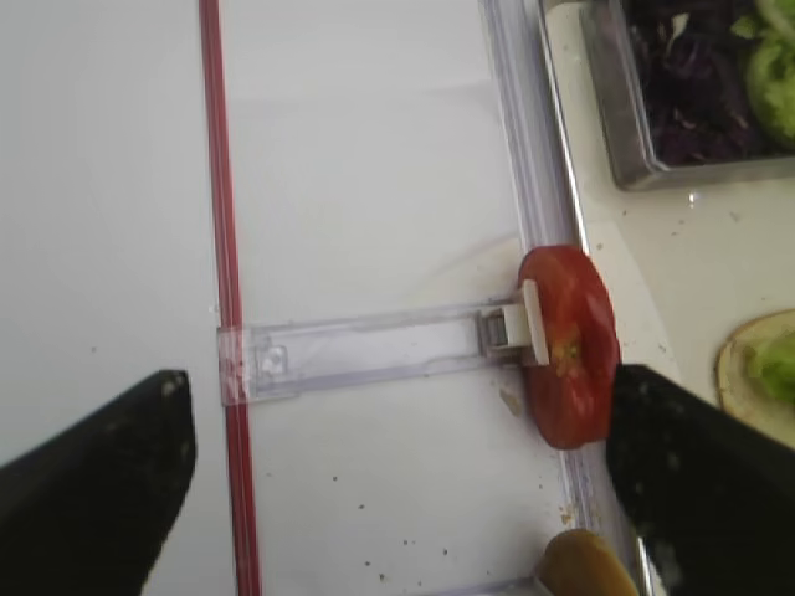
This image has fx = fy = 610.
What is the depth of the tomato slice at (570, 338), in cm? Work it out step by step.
Physical span ≈ 8.8 cm
Opposite edges: (565, 246), (577, 445)
Apparent span = √((577 − 565)² + (445 − 246)²) = 199 px
Distance = focal length × physical span / apparent span = 610 × 8.8 / 199 = 27.0 cm
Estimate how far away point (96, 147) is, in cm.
32.2
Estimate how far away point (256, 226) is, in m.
0.321
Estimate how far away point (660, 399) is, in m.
0.098
